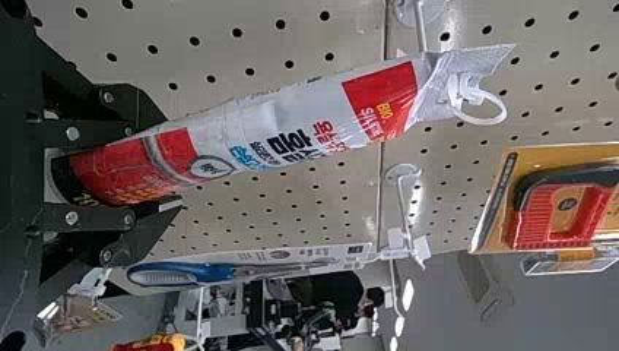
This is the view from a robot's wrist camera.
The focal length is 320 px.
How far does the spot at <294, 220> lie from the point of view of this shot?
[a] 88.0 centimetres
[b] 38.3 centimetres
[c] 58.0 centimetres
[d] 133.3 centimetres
[b] 38.3 centimetres
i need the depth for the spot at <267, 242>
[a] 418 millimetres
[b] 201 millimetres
[a] 418 millimetres
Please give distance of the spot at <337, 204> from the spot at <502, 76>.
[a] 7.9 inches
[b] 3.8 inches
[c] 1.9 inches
[a] 7.9 inches
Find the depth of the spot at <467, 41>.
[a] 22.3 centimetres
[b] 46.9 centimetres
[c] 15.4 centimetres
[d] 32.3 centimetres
[a] 22.3 centimetres
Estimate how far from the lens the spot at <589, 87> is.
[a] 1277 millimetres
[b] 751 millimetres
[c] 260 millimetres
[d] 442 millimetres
[c] 260 millimetres
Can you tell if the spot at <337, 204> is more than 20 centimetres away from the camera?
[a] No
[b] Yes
[b] Yes
